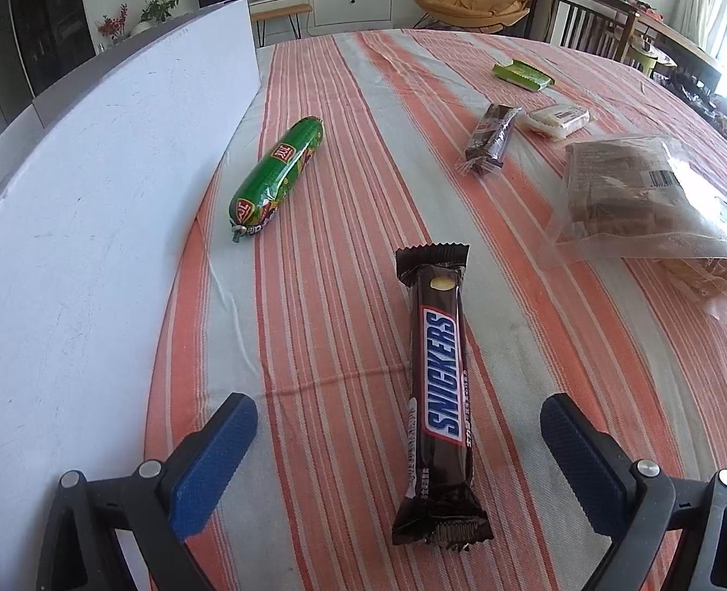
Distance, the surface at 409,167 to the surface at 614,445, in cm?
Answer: 17.4 centimetres.
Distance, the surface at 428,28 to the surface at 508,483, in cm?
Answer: 232.6 centimetres.
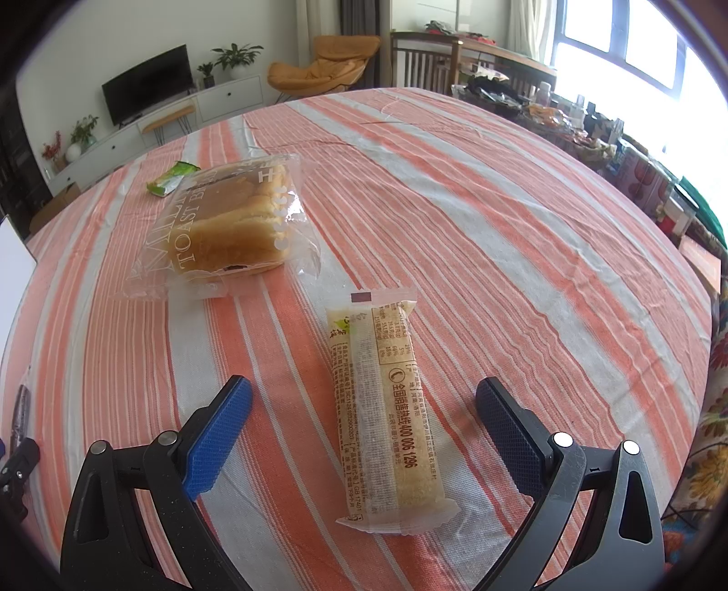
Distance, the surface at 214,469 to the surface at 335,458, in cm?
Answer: 4.7 centimetres.
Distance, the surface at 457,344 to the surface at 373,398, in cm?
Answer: 5.3 centimetres.
